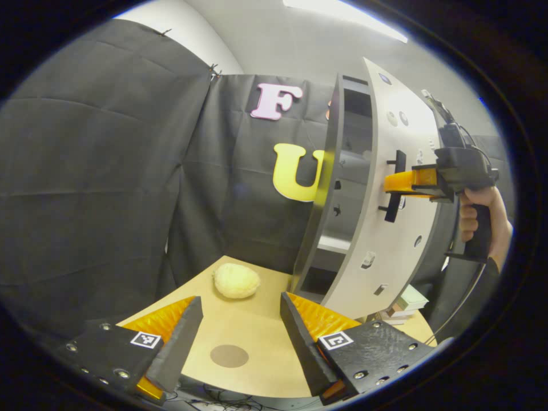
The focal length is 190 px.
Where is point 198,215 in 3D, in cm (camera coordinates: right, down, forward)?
(-41.3, 6.3, 94.3)

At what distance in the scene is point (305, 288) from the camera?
1.895 ft

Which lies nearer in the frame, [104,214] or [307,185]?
[104,214]

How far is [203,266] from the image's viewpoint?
3.125ft

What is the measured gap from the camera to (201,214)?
3.102 feet

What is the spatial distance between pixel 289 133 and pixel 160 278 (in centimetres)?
124.8

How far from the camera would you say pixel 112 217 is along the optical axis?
54.7 cm

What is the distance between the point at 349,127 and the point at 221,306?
998mm

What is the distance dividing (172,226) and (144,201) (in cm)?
29.4

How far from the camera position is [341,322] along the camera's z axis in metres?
0.093

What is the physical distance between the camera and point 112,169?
509 millimetres

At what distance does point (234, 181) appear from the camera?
0.937 m

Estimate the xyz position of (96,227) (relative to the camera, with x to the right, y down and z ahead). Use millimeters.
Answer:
(-709, 100, 470)

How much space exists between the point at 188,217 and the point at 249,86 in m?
1.000

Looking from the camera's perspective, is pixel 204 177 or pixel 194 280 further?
pixel 204 177

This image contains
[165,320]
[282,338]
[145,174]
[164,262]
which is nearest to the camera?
[165,320]

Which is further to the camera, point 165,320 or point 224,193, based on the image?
point 224,193

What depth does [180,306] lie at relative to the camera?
108mm

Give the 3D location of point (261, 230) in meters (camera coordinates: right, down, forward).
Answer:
(-0.062, 0.150, 0.934)

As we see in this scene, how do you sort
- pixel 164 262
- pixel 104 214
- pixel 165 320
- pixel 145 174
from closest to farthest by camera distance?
pixel 165 320 → pixel 104 214 → pixel 145 174 → pixel 164 262

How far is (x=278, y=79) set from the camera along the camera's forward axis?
3.018 ft

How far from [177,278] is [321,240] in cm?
95.9

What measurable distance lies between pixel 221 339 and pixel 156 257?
2.286 ft
